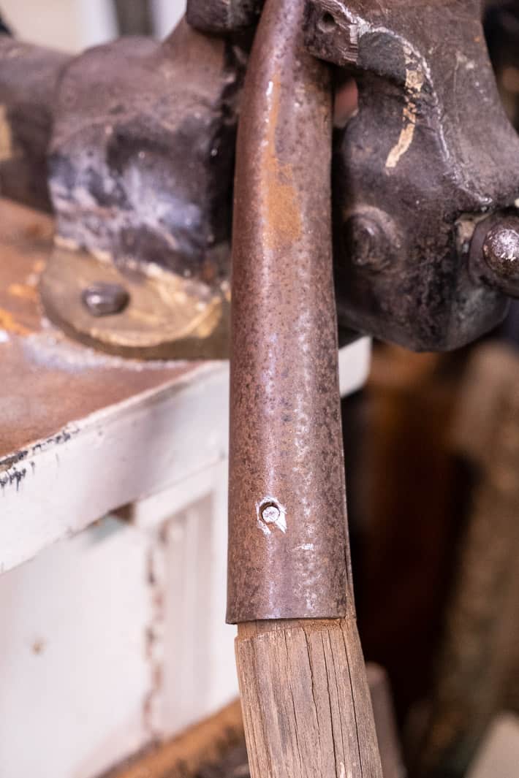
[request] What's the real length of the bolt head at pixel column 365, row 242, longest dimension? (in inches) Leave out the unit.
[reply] 0.9
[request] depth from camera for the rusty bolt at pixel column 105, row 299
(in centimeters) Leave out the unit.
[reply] 50.3
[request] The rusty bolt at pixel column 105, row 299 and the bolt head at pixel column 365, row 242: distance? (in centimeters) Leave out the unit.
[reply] 11.5
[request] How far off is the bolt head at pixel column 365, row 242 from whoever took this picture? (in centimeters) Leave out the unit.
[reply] 44.7
